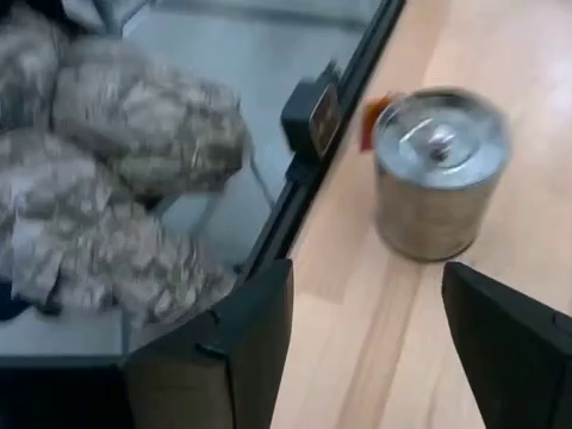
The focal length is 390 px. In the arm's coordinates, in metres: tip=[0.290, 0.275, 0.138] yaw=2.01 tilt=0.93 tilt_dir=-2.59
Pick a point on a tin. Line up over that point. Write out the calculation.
Tin: at (440, 169)
Spot straight below the gripper: (388, 373)
Offset right in the image ≈ 0.035 m
Offset up in the image ≈ 0.086 m
Image right, in the arm's axes = (cos(yaw), sin(yaw)) = (cos(2.01), sin(2.01)) = (-0.425, 0.905)
Image up, in the arm's axes = (-sin(yaw), cos(yaw)) = (-0.905, -0.425)
Move = offset right × image right + offset up × image up = 0.035 × (-0.425, 0.905) + 0.086 × (-0.905, -0.425) = (-0.093, -0.005) m
Target = tip + move = (0.290, 0.275) + (-0.093, -0.005) = (0.197, 0.270) m
Length of the move = √((-0.093)² + (-0.005)²) = 0.093 m
Lined up before the move (within 0.02 m)? 0.093 ≥ 0.02, so no
